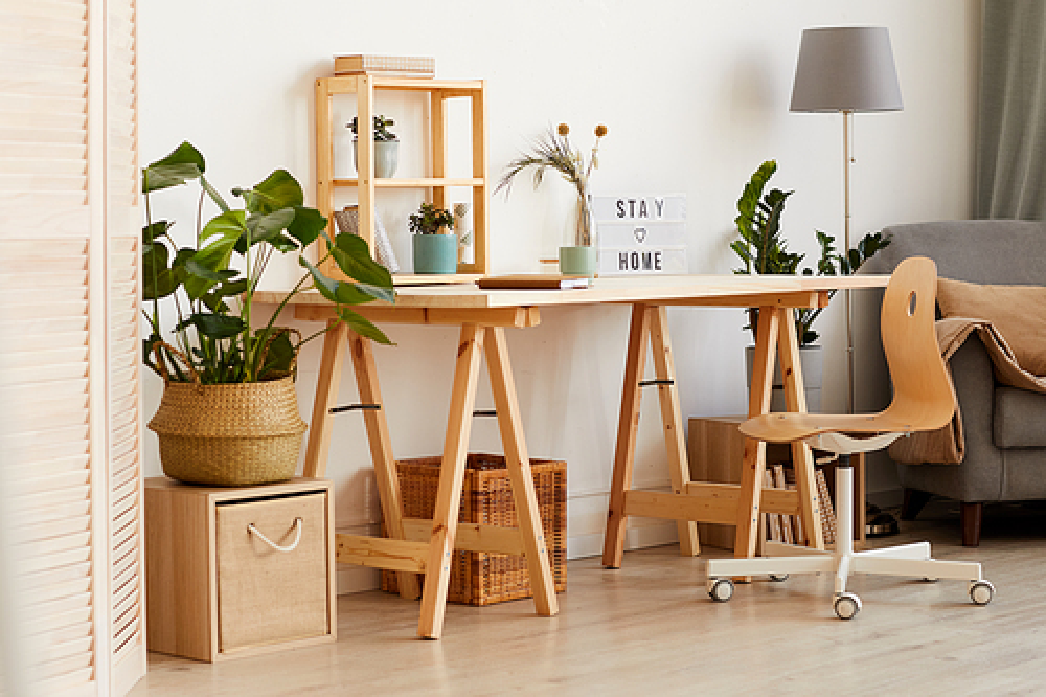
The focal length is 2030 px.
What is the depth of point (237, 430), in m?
4.06
